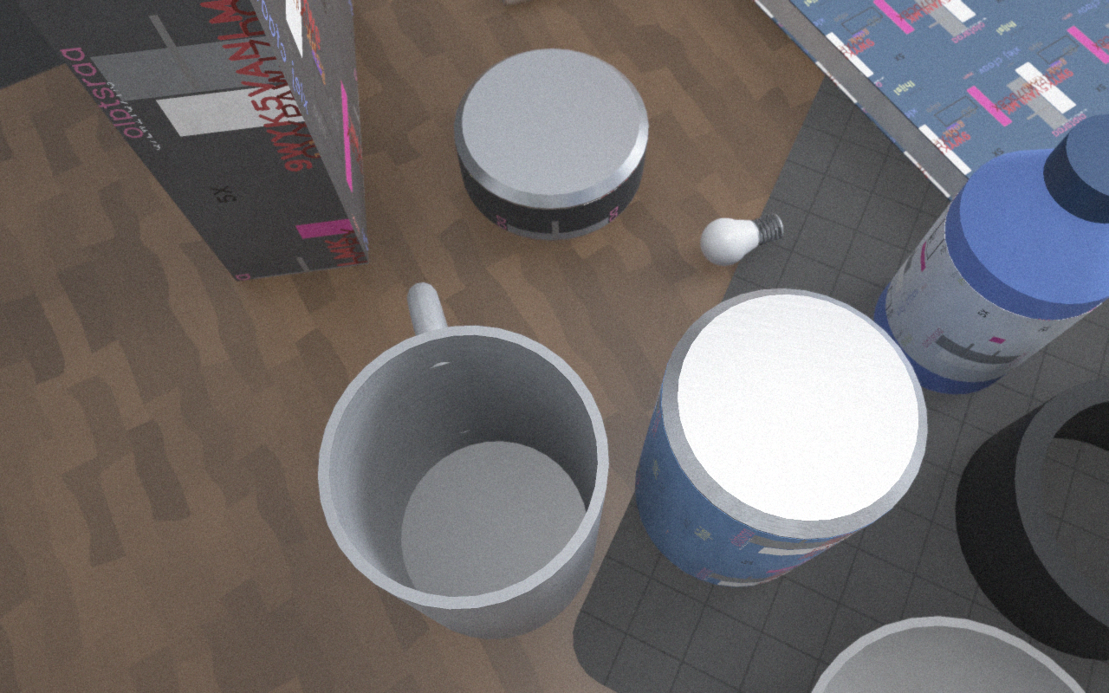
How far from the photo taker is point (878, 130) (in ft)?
1.318

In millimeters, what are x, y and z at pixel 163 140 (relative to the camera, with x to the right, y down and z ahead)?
(-131, -69, 284)

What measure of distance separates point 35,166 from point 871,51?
39.8 cm

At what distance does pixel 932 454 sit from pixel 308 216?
0.268 meters

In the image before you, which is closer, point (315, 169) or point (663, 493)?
point (663, 493)

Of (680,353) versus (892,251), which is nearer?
(680,353)

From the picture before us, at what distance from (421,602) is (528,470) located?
12.6 cm

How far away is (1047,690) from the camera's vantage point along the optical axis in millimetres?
281

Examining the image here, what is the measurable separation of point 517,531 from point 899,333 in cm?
17.2

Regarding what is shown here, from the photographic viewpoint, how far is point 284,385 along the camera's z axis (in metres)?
0.357

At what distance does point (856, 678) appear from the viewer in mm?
292

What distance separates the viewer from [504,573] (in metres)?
0.322

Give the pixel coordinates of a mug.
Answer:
(467, 475)

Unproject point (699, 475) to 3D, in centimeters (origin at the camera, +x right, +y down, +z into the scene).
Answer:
(3.9, 3.5, 22.8)

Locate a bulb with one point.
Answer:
(738, 237)

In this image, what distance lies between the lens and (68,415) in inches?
13.89

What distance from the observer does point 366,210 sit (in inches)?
15.33

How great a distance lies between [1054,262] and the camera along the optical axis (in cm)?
26.4

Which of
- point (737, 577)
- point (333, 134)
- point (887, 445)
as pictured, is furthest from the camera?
point (333, 134)
